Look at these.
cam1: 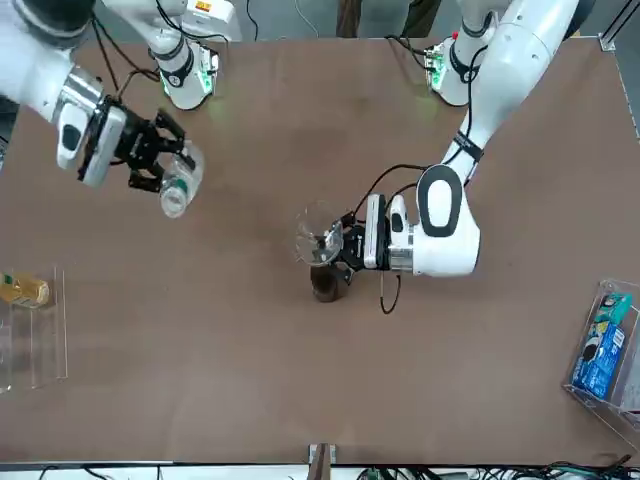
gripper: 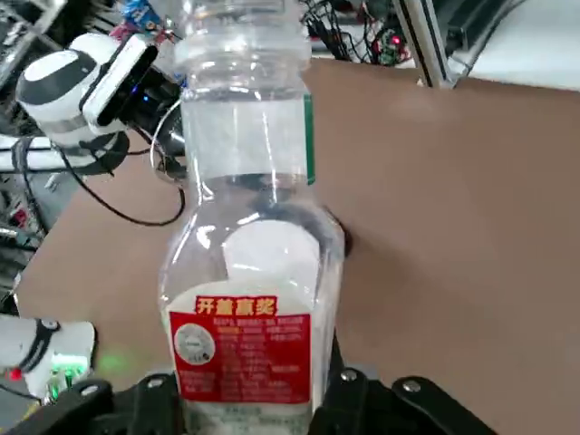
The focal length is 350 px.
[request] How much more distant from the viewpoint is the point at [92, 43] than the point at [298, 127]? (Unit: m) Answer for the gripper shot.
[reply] 0.382m
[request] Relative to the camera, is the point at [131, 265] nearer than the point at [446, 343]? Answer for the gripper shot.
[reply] no
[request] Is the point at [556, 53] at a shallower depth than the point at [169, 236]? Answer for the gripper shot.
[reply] yes
